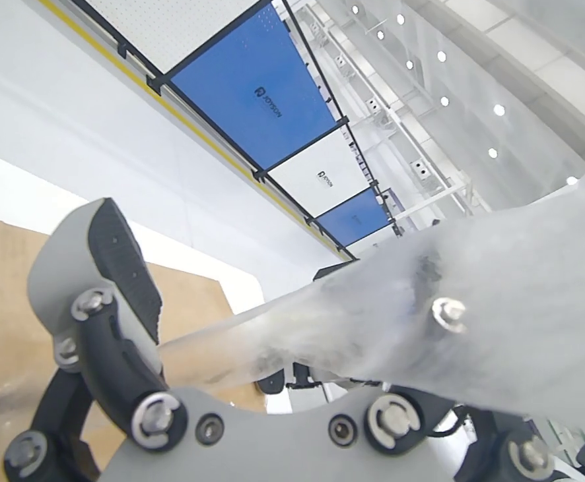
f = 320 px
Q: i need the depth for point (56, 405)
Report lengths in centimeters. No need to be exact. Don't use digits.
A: eight centimetres
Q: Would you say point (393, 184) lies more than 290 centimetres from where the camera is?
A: yes
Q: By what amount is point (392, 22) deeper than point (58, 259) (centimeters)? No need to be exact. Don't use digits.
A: six hundred two centimetres
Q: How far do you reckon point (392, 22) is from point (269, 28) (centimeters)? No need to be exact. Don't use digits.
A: five hundred forty-seven centimetres
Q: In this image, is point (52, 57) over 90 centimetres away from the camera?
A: yes
